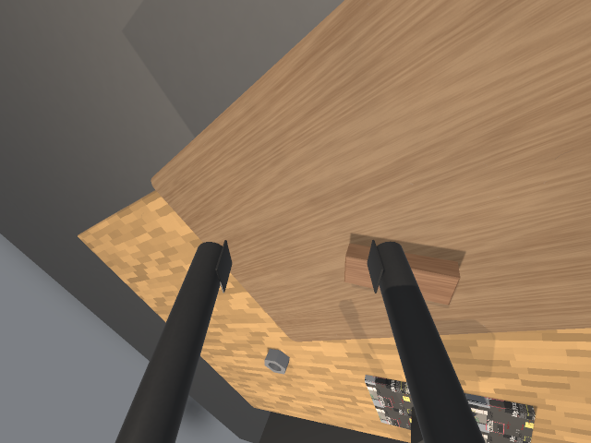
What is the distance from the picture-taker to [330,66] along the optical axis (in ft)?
0.590

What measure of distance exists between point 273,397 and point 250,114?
62.2 centimetres

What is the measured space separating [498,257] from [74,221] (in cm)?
292.2

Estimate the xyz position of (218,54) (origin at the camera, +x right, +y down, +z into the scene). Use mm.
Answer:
(-300, -649, 1020)

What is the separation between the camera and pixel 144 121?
1343mm

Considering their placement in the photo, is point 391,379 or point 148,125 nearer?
point 391,379

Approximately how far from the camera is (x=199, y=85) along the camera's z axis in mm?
1122

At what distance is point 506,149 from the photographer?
171 millimetres

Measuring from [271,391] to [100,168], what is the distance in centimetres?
180.4

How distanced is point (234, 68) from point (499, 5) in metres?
1.075

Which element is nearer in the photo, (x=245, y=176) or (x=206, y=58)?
(x=245, y=176)

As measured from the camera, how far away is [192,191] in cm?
30.0

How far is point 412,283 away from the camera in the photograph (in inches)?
3.57

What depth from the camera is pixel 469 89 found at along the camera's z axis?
0.527 feet

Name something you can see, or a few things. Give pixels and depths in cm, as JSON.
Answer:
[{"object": "book", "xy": [487, 412], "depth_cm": 32.8}, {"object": "nut", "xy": [277, 359], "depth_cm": 44.1}, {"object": "block", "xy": [425, 269], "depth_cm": 22.6}]

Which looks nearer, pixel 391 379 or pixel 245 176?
pixel 245 176

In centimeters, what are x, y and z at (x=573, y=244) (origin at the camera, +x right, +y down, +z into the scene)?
(20.2, 1.6, 19.0)

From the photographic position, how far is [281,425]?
0.711m
